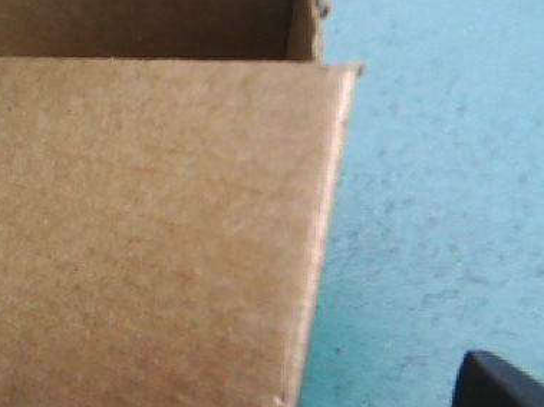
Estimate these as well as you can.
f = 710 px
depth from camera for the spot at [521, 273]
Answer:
22.9cm.
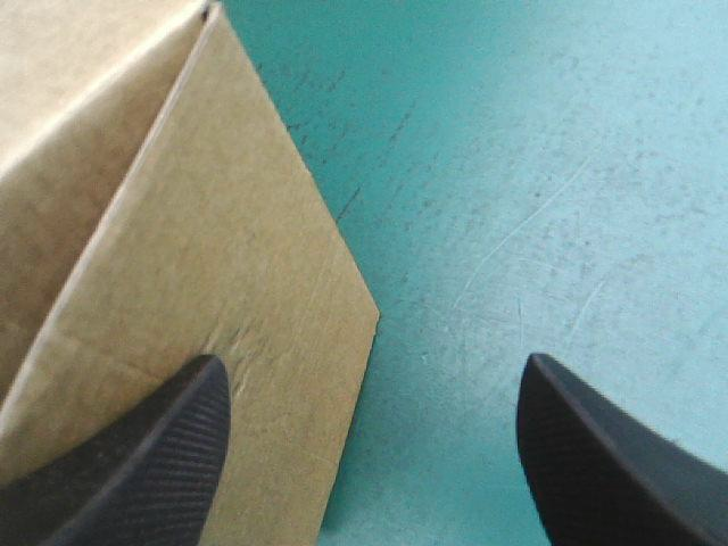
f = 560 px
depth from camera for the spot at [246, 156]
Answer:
12.2cm.
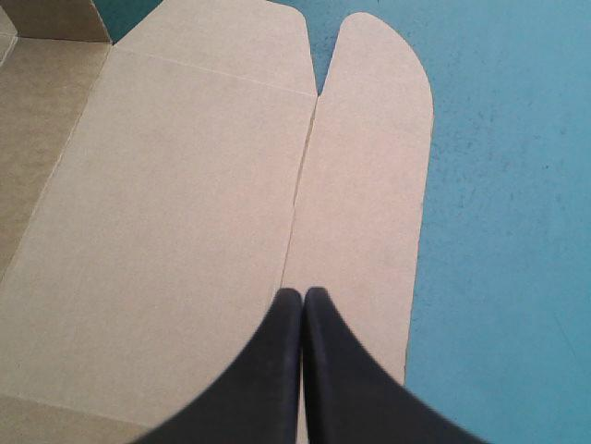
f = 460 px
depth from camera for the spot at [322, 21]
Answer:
43.5cm.
